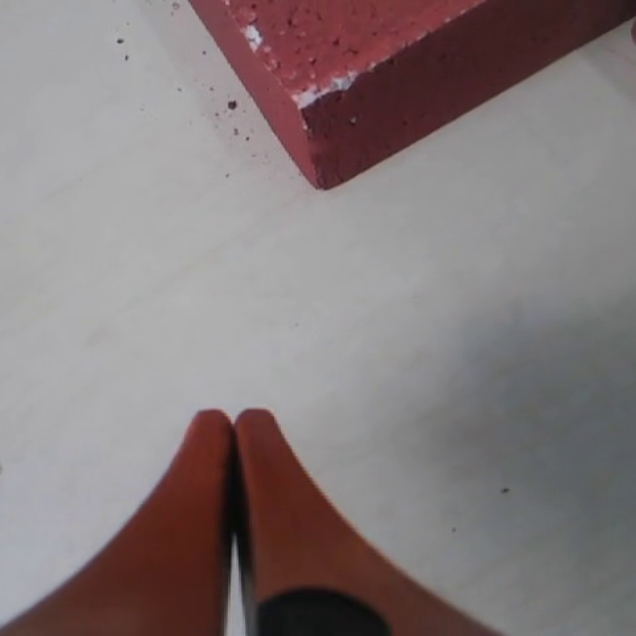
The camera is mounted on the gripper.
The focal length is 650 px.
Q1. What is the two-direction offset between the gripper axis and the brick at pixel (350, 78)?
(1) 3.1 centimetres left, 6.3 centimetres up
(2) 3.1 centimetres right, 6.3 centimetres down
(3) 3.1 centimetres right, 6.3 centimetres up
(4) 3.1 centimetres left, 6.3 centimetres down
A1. 3

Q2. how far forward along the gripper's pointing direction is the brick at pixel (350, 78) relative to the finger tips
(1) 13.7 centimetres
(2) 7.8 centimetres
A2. 2

